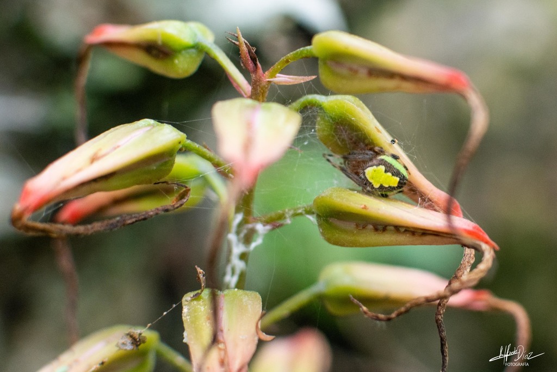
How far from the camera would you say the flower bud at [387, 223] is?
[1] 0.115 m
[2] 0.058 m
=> [2]
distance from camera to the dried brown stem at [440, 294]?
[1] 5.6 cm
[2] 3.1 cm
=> [1]
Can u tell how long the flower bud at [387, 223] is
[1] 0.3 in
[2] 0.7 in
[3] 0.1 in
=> [2]
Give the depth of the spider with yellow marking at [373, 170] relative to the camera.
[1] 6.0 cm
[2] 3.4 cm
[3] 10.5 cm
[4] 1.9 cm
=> [1]
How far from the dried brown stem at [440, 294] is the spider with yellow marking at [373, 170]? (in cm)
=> 1.3 cm
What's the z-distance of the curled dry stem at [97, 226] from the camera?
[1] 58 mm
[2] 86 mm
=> [1]
